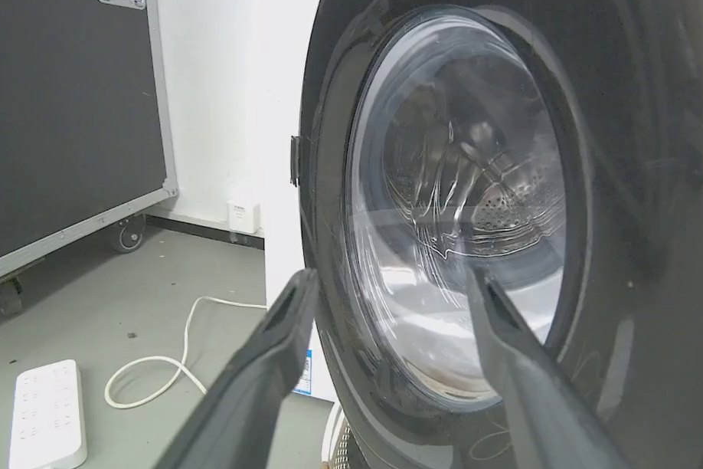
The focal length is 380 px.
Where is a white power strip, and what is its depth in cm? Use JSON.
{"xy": [48, 450], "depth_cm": 54.5}
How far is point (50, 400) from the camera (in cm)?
62.3
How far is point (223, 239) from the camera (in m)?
1.266
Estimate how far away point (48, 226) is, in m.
0.816
